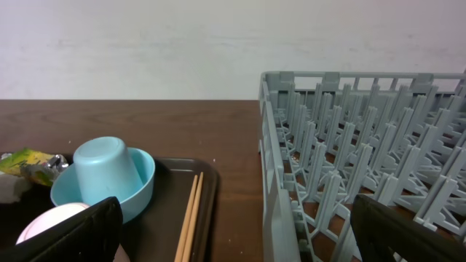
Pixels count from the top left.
[request] Taking min over x of the image's centre point and the shallow black tray at x=151, y=231, which would be picked, the centre or the object?
a) the object b) the centre
[reply] a
[request] Suppose the shallow black tray at x=151, y=231 moved straight down the image without any sideways drift. Would it end up in the left half of the frame?
a) no b) yes
[reply] b
[request] Measuring the light-blue cup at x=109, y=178's sideways offset from the gripper along the camera's right-to-left axis, is it negative or positive?
a) negative b) positive
[reply] b
[request] If a pan meant to centre the light-blue cup went the right way but far too far, which edge of the view would the light-blue cup drift toward, right or left?
a) left b) right
[reply] b
